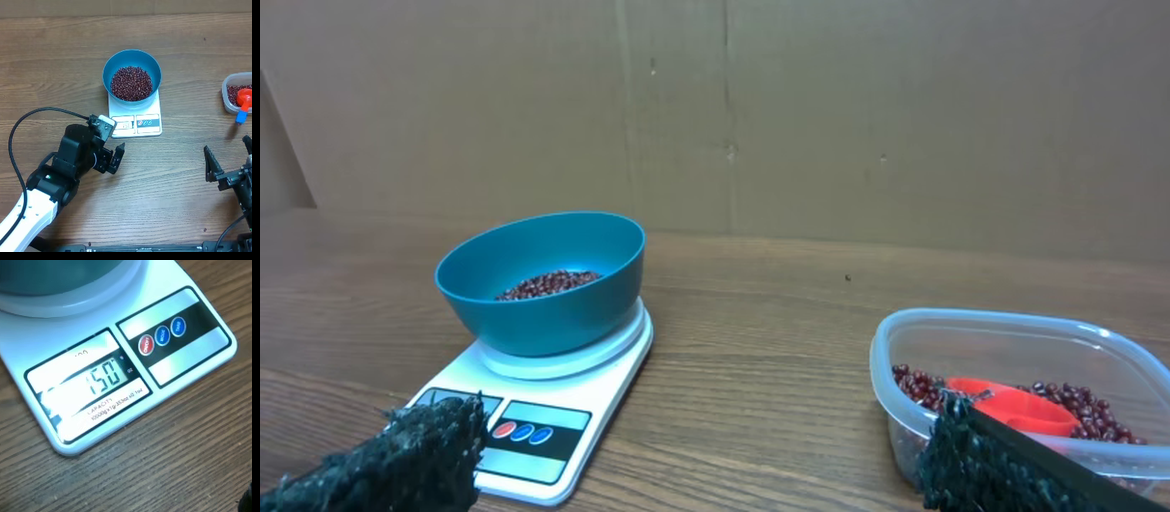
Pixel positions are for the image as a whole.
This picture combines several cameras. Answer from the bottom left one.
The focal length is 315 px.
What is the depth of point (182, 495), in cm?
20.0
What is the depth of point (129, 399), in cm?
20.6
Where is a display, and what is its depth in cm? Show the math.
Location: (93, 377)
Edge pixels: (44, 410), (131, 360)
Span in pixels = sqrt((131 - 44)^2 + (410 - 360)^2) = 100 px
True span: about 6.7 cm
Depth = focal length * true span / span in pixels = 315 * 6.7 / 100 = 21.1 cm
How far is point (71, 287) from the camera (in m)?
0.19
